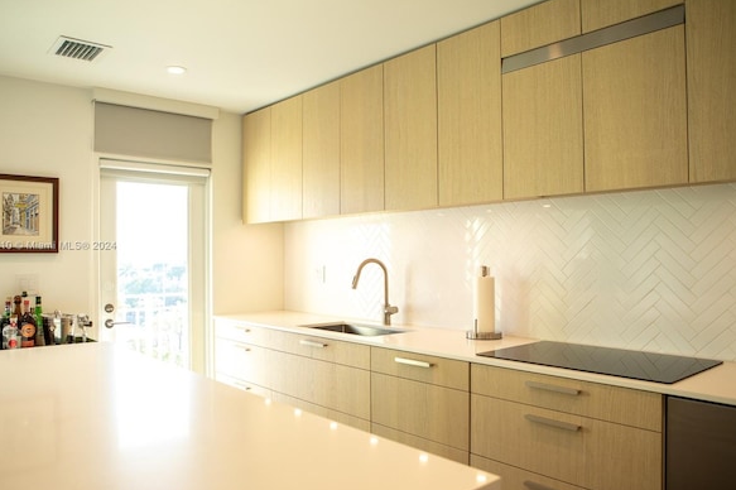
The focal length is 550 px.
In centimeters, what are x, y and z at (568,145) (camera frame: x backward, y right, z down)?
(-226, 82, -40)

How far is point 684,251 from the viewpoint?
225 centimetres

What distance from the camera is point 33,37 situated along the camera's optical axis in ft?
8.85

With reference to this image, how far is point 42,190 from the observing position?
3.37m

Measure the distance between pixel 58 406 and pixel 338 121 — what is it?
2.38 metres

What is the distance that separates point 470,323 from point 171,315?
2233 millimetres

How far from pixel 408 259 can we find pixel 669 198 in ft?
4.95

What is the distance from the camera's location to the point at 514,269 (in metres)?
2.81

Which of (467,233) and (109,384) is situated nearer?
(109,384)

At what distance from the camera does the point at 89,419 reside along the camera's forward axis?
1258mm

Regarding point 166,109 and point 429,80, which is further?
point 166,109

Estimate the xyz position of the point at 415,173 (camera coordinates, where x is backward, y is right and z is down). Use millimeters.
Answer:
(-2881, 251, -373)

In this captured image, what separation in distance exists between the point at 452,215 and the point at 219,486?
7.96ft

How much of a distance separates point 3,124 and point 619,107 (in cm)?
334

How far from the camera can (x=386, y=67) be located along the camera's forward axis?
3059 millimetres

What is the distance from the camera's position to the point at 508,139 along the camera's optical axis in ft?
8.06

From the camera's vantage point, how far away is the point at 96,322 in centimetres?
362

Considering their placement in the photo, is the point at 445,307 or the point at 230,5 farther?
the point at 445,307

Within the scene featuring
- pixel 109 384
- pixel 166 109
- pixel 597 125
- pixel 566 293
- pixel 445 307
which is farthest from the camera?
pixel 166 109

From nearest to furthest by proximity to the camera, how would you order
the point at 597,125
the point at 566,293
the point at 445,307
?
1. the point at 597,125
2. the point at 566,293
3. the point at 445,307

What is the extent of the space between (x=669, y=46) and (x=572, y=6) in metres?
0.45

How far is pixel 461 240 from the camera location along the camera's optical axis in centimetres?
307

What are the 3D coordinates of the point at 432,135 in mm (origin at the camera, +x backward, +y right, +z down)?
(-2794, 326, -554)
